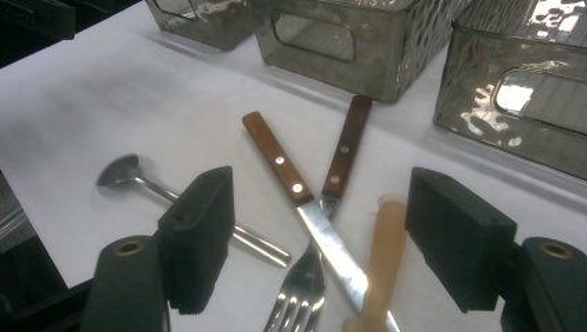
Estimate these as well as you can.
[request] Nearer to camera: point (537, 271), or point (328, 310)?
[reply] point (537, 271)
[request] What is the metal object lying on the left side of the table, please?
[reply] A spoon
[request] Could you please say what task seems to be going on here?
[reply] The gripper seems to be picking up utensils, perhaps to sort them into the bins.
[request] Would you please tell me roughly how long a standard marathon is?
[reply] A standard marathon is about 42.2 kilometres long.
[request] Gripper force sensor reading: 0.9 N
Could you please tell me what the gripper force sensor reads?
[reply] The gripper force sensor reads 0.9 N.
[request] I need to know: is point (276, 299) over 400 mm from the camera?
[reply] No.
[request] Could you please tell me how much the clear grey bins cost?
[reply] I'm sorry, but the photo can't tell me their price.
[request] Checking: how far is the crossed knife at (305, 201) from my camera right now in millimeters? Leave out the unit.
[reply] 190
